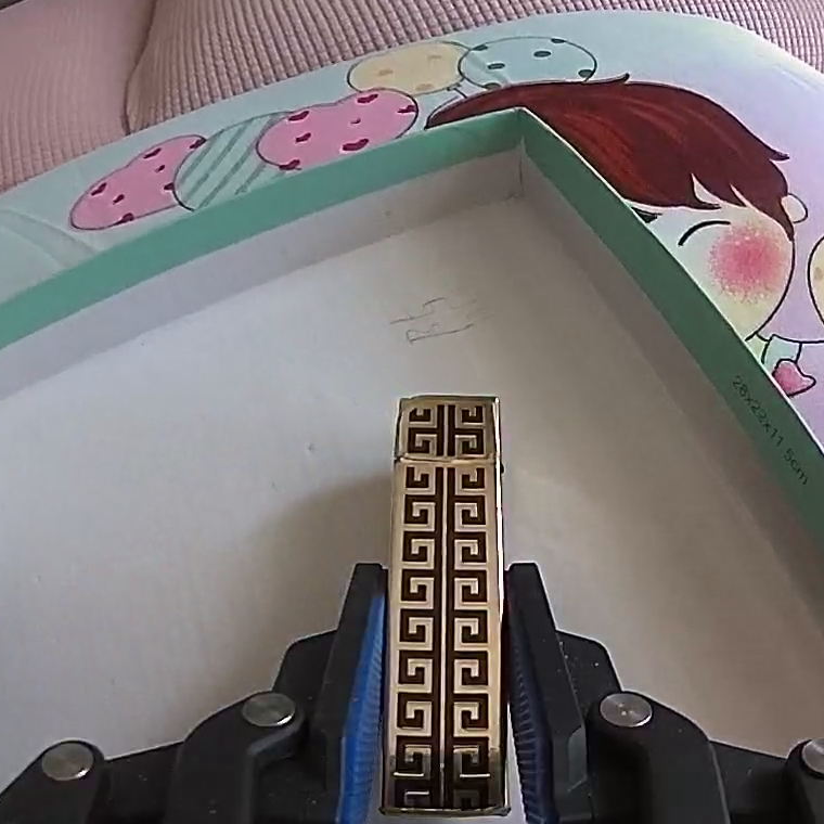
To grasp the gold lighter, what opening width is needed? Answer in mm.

Approximately 18 millimeters

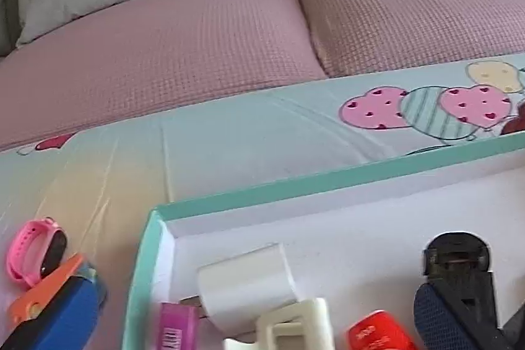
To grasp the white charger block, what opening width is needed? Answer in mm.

Approximately 42 millimeters

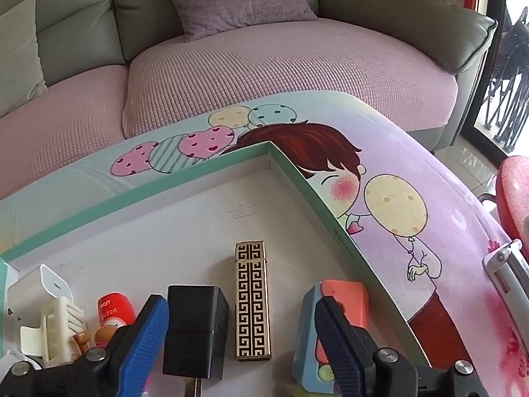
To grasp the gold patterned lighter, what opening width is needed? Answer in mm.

Approximately 19 millimeters

